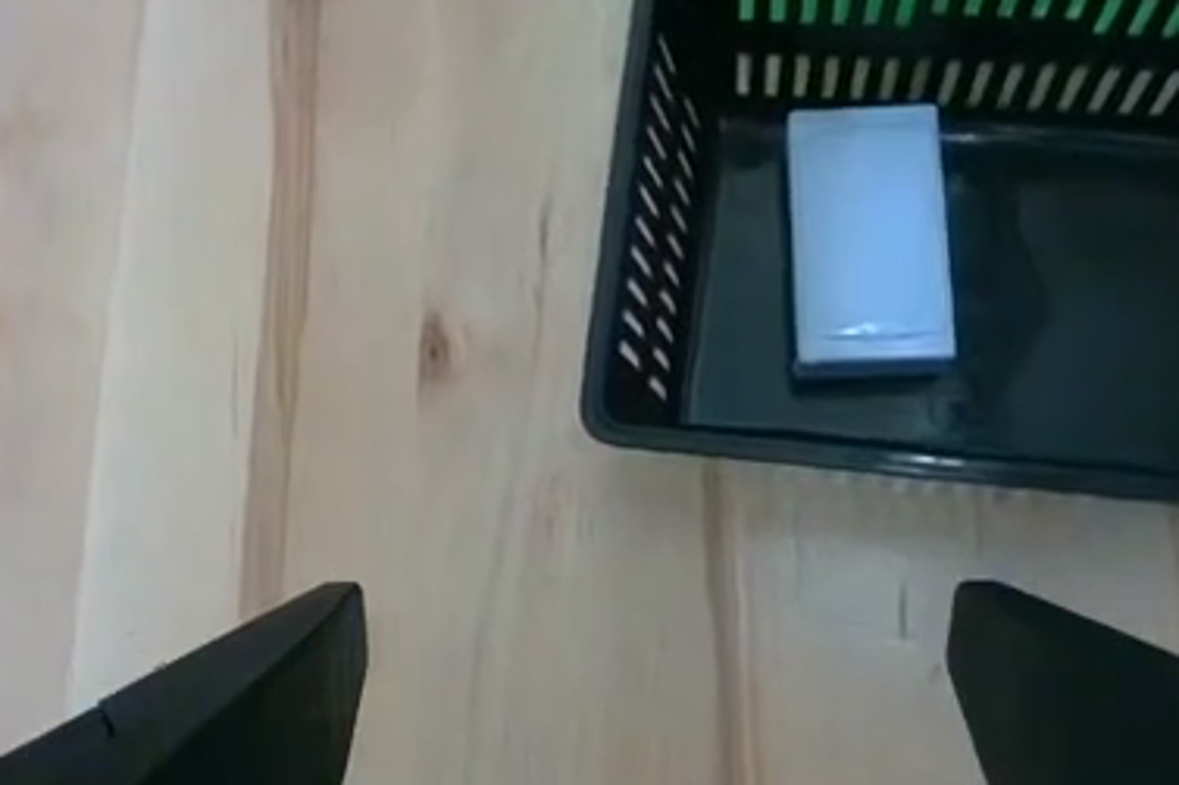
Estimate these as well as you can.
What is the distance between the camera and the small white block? 0.233 meters
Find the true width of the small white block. 0.034 meters
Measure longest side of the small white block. 0.064 meters
